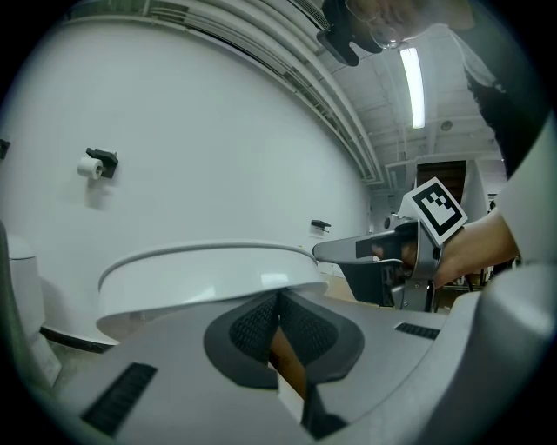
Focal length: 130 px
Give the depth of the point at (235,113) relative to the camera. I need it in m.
About 0.797 m.
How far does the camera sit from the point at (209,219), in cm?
About 71.1 cm.
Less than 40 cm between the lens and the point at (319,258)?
Yes.
